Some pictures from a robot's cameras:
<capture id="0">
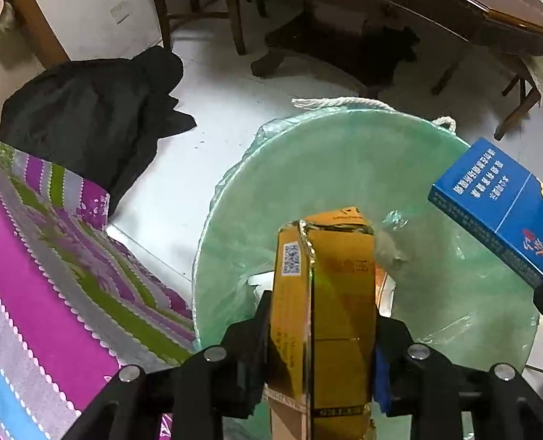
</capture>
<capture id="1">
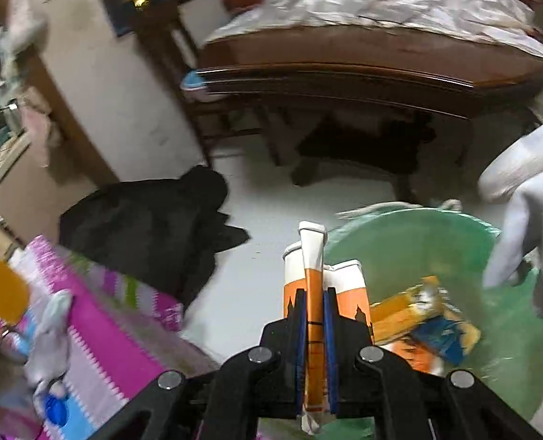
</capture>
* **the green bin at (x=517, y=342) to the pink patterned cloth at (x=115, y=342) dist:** 42.0 cm.
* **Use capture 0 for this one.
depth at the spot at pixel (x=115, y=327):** 20.4 cm.
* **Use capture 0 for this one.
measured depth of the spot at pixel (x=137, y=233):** 97.0 cm.
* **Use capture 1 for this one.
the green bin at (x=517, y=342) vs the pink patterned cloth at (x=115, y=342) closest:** The green bin.
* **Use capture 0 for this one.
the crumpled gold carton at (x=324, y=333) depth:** 7.8 cm.
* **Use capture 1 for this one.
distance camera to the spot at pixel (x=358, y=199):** 121.7 cm.
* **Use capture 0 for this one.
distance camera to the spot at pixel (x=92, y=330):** 16.4 cm.
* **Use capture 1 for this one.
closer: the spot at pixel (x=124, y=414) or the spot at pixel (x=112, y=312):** The spot at pixel (x=124, y=414).
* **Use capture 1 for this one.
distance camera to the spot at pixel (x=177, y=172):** 161.5 cm.
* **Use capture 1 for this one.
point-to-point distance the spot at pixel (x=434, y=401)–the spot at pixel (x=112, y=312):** 36.7 cm.
